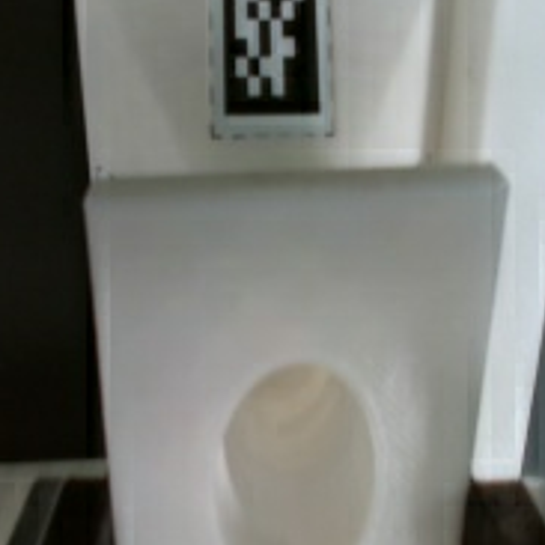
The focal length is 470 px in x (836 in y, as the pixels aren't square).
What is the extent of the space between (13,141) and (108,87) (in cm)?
3.8

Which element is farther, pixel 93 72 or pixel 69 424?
pixel 69 424

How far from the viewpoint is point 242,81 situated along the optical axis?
0.103 meters

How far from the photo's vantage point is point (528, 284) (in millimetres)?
110

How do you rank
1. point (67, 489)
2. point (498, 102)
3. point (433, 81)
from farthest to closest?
point (433, 81)
point (498, 102)
point (67, 489)

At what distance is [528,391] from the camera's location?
11.7 cm

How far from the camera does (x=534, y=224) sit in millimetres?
107

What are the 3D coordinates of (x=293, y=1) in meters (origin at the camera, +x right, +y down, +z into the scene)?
(0.005, -0.038, 0.116)

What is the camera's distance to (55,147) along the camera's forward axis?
12.1 centimetres

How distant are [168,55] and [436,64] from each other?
0.066m

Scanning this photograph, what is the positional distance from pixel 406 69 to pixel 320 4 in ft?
0.080

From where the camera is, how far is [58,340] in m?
0.132

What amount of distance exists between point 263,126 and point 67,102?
52mm

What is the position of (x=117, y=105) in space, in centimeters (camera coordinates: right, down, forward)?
(-3.3, -2.0, 9.9)

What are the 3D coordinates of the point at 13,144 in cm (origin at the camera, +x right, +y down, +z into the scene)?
(-6.7, -1.9, 12.0)

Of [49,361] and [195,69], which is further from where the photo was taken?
[49,361]

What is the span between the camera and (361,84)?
0.121m

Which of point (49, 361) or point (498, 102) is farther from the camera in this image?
point (49, 361)

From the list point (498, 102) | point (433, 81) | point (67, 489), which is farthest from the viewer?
point (433, 81)

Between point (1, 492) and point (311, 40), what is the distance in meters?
0.110

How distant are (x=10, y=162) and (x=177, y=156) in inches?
2.03

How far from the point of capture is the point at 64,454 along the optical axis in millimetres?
140

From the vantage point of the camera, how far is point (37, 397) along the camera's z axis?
13.5cm
